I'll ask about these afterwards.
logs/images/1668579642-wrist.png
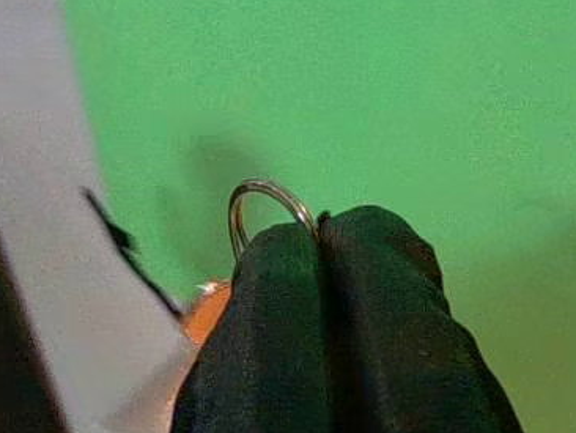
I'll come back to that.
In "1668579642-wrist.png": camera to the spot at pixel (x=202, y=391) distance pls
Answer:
2.6 inches
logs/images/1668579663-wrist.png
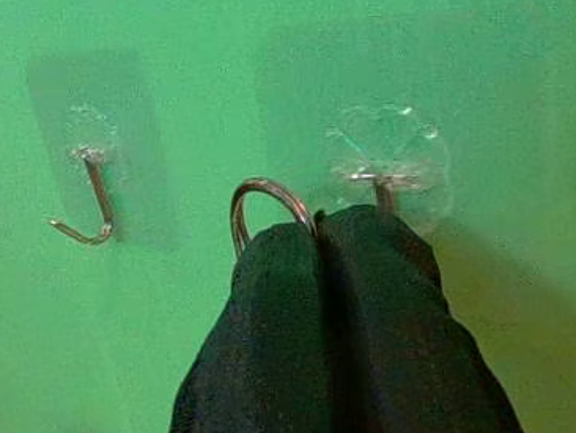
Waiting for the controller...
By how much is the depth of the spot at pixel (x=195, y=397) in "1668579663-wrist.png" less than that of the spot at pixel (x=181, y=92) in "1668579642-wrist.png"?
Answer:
9.5 inches
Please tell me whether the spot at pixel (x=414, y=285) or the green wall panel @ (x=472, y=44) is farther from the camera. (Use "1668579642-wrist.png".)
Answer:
the green wall panel @ (x=472, y=44)
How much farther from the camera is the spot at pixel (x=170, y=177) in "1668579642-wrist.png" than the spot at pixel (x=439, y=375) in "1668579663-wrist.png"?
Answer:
11.3 inches
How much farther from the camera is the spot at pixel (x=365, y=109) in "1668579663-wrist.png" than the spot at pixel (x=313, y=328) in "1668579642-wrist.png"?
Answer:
1.6 inches
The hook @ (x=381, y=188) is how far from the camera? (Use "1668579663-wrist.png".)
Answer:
4.5 inches
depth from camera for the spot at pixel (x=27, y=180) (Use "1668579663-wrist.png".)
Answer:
7.7 inches
